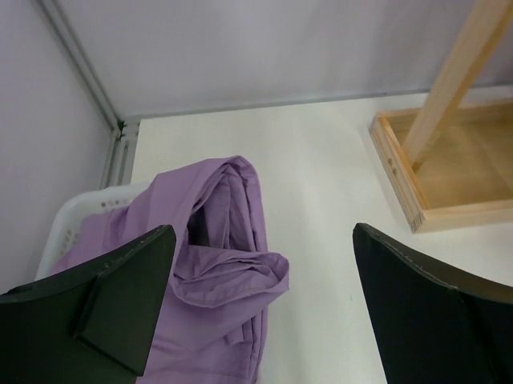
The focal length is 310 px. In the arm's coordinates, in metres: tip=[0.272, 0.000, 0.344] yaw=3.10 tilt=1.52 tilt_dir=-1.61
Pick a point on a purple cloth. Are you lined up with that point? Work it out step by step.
Purple cloth: at (209, 339)
Going straight down, the gripper lands at: (276, 357)
Offset right in the image ~ -0.060 m
Offset up in the image ~ -0.008 m (as if seen from straight overhead; perspective puts the point's pixel above the landing spot)
Image right, in the arm's axes = (cos(yaw), sin(yaw)) = (cos(3.10), sin(3.10)) = (-0.999, 0.042)
Image up, in the arm's axes = (-sin(yaw), cos(yaw)) = (-0.042, -0.999)
Move = offset right * image right + offset up * image up = -0.060 * (-0.999, 0.042) + (-0.008) * (-0.042, -0.999) = (0.060, 0.005) m
Goal = tip + move = (0.272, 0.000) + (0.060, 0.005) = (0.332, 0.005) m
Length of the move = sqrt(0.060**2 + 0.005**2) = 0.060 m
Lined up (within 0.02 m)? 0.060 >= 0.02, so no
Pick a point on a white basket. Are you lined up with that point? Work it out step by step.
White basket: at (97, 202)
Going straight down, the gripper lands at: (276, 357)
Offset right in the image ~ -0.249 m
Offset up in the image ~ 0.182 m
Image right, in the arm's axes = (cos(yaw), sin(yaw)) = (cos(3.10), sin(3.10)) = (-0.999, 0.042)
Image up, in the arm's axes = (-sin(yaw), cos(yaw)) = (-0.042, -0.999)
Move = offset right * image right + offset up * image up = -0.249 * (-0.999, 0.042) + 0.182 * (-0.042, -0.999) = (0.241, -0.192) m
Goal = tip + move = (0.272, 0.000) + (0.241, -0.192) = (0.513, -0.192) m
Length of the move = sqrt(0.241**2 + (-0.192)**2) = 0.308 m
Lined up (within 0.02 m)? 0.308 >= 0.02, so no
